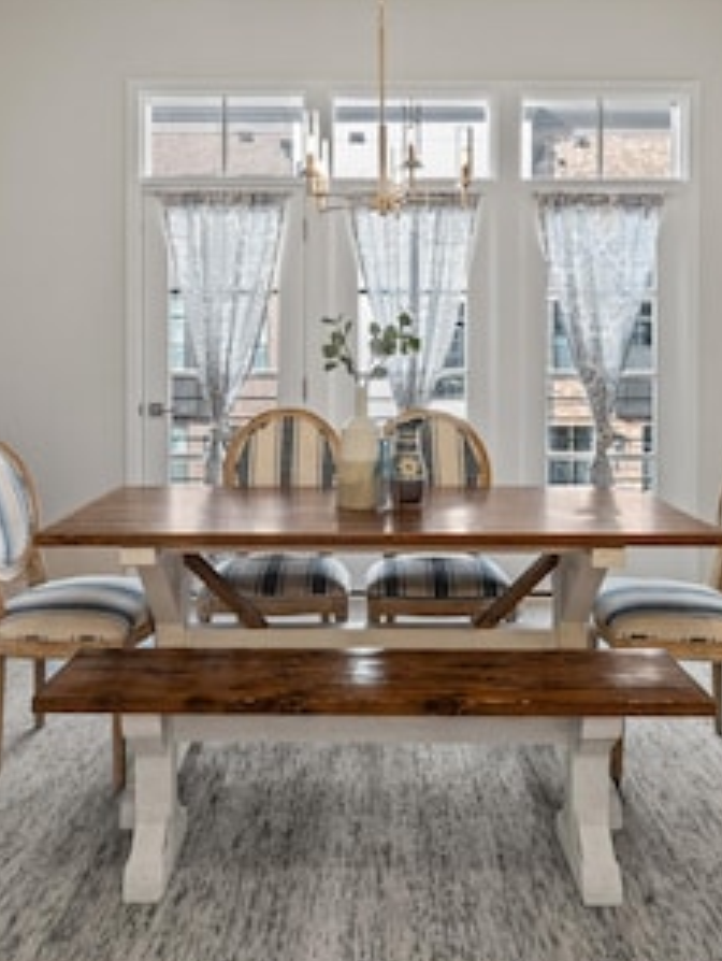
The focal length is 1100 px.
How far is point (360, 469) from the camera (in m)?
3.209
